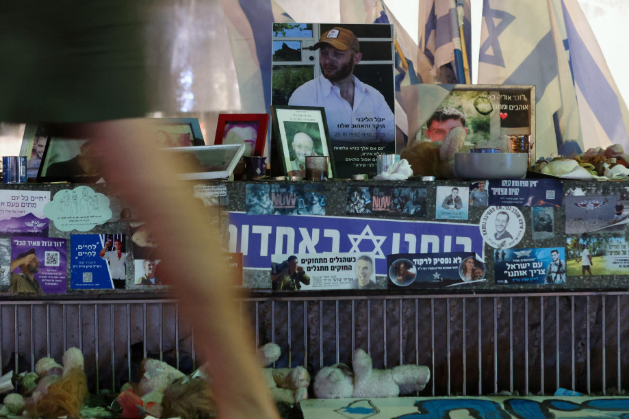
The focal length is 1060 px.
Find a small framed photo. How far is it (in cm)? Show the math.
Position in the image: (211, 159)
Edge pixels: (170, 152), (247, 151)
Size in the image = sqrt((247 - 170)^2 + (152 - 151)^2) = 77 px
Real size: about 15.1 cm
Depth = focal length * real size / size in the image = 1060 * 15.1 / 77 = 207.9 cm
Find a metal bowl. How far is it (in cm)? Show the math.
Position in the image: (491, 165)
Edge pixels: (456, 165), (528, 165)
Size in the image = 528 - 456 = 72 px
Real size: about 14.0 cm
Depth = focal length * real size / size in the image = 1060 * 14.0 / 72 = 206.1 cm
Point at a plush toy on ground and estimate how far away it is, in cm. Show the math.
Position in the image: (369, 380)
Edge pixels: (315, 381), (430, 377)
Size in the image = sqrt((430 - 315)^2 + (381 - 377)^2) = 115 px
Real size: about 22.7 cm
Depth = focal length * real size / size in the image = 1060 * 22.7 / 115 = 209.2 cm
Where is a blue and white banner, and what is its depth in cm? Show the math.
Position in the image: (345, 237)
Edge pixels: (229, 237), (482, 237)
Size in the image = 482 - 229 = 253 px
Real size: about 49.2 cm
Depth = focal length * real size / size in the image = 1060 * 49.2 / 253 = 206.1 cm
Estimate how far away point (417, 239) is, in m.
2.079
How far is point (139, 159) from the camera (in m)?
1.401
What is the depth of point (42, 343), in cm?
209.1
